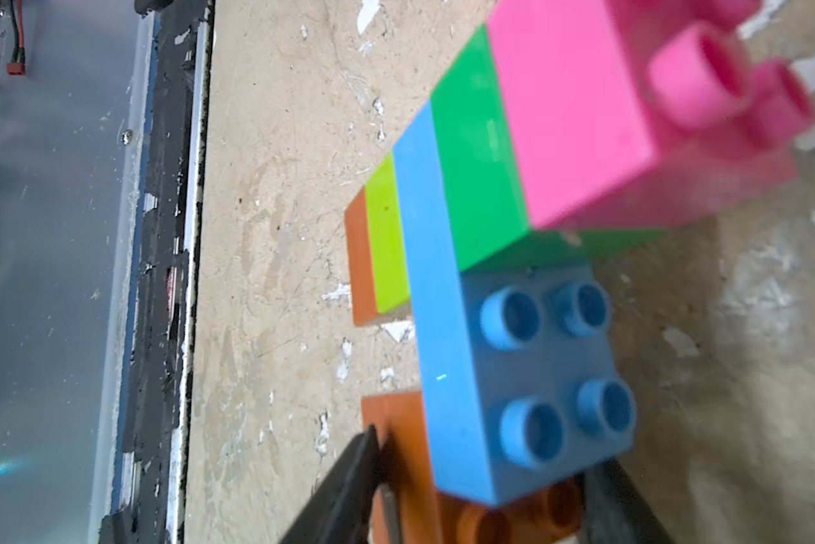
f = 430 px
Question: In this image, is the long blue brick at column 527, row 395 less than 6 cm from the tips of the fingers?
Answer: yes

Question: Find: distance between gripper tips and the lego at column 463, row 542. Use a full sentence.
Answer: The distance from the fingertips to the lego at column 463, row 542 is 2.3 cm.

